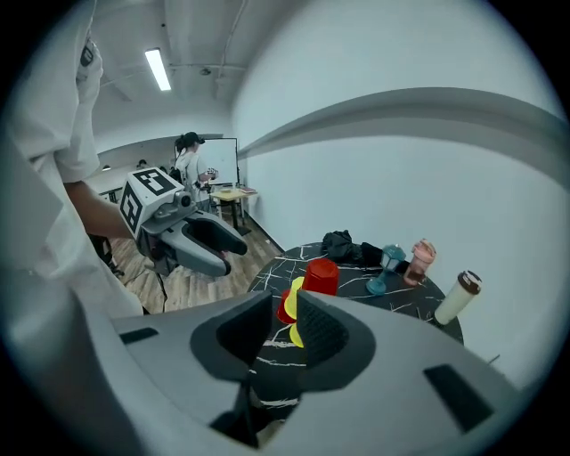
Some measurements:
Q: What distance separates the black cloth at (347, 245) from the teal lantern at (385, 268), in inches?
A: 8.9 inches
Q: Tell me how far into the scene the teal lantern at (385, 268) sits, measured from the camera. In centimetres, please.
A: 36.3 centimetres
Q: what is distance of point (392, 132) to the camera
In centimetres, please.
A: 48.3 centimetres
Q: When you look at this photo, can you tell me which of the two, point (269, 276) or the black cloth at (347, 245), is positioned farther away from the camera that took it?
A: The black cloth at (347, 245)
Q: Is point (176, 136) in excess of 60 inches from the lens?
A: Yes
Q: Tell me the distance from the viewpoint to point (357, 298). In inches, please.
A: 15.2 inches
